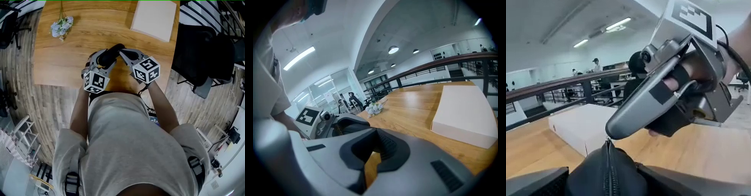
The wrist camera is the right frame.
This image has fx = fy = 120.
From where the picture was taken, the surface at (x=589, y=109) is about 20.6 inches away.
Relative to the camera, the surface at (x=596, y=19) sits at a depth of 143.8 inches.
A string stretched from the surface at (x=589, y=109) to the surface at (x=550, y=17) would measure 156.3 inches.
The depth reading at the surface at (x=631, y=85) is 32.6 inches.
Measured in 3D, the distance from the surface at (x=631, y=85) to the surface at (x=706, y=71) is 27.7 inches.
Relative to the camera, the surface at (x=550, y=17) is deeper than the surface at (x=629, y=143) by 96.1 inches.
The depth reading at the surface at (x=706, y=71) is 5.1 inches.
